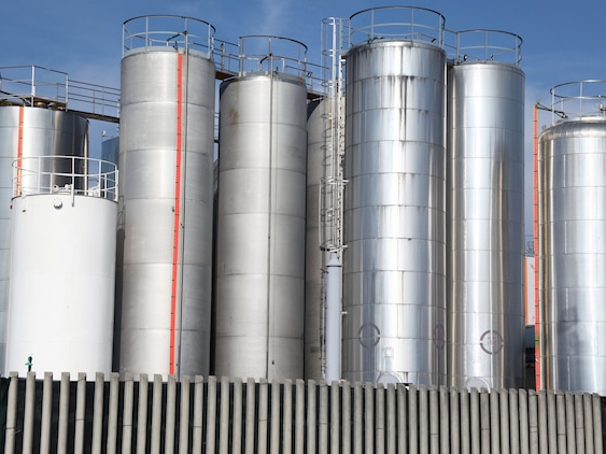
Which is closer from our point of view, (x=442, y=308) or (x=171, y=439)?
(x=171, y=439)

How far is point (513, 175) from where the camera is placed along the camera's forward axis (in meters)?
41.5

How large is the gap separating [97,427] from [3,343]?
81.8ft

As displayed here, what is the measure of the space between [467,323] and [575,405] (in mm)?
15835

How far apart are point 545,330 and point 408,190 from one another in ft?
28.2

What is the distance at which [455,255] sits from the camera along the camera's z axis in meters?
40.8

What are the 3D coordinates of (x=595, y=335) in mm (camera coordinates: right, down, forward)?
(10876, 4019, 39515)

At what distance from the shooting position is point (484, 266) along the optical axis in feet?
133

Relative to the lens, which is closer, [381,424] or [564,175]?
[381,424]

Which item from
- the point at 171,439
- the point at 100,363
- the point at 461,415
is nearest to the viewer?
the point at 171,439

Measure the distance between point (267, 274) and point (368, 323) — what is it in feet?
16.8

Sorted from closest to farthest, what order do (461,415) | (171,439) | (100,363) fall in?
(171,439)
(461,415)
(100,363)

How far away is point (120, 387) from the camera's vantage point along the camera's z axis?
19.0 m

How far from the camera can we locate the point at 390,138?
37.6 metres

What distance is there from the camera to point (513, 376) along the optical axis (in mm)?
40050

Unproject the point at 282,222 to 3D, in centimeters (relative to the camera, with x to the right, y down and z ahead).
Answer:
(-78, -18, 4053)

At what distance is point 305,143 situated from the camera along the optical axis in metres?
42.0

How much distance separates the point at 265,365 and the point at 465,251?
8.79 meters

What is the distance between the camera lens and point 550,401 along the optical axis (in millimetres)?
24054

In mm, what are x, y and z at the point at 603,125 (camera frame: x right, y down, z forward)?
(11588, -3925, 41045)

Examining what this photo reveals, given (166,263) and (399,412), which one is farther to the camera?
(166,263)

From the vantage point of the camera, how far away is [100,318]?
3520cm

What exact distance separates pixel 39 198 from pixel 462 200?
15991 millimetres
